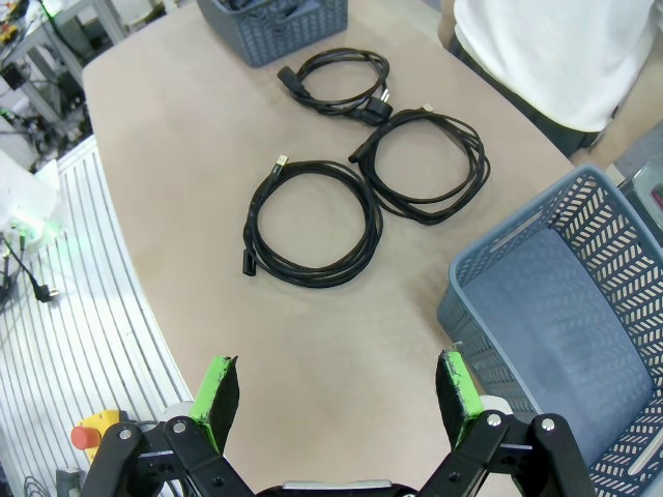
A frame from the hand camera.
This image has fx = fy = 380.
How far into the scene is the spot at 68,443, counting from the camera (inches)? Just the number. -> 19.9
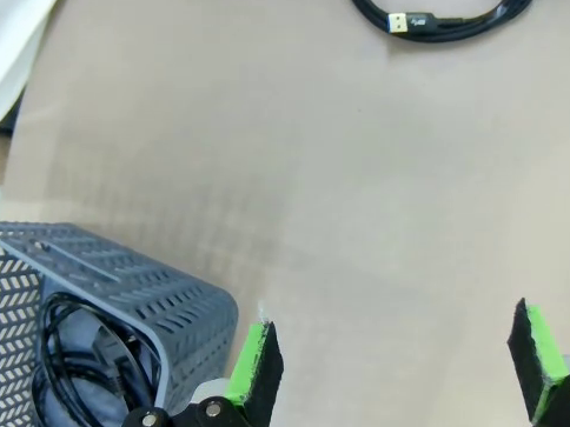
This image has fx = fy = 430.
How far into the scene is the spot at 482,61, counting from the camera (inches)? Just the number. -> 10.8
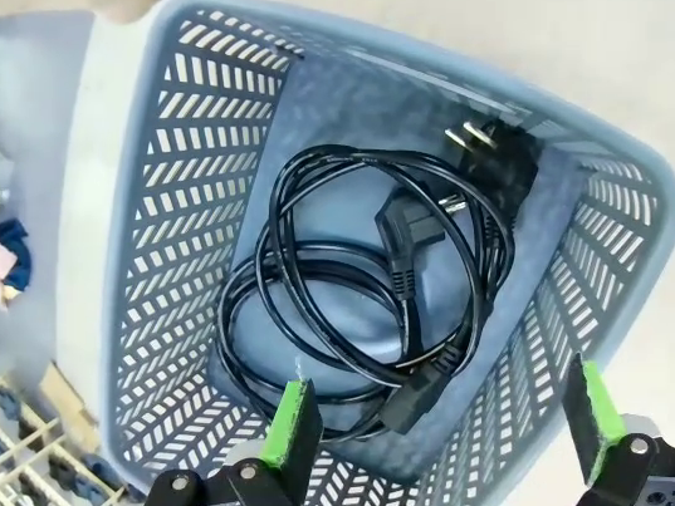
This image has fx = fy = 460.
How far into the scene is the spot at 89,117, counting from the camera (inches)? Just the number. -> 59.0
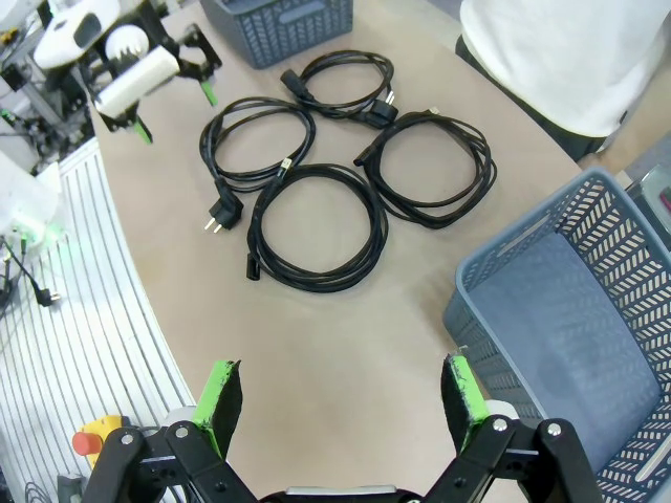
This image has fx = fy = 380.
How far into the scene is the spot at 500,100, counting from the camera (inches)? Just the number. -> 20.4
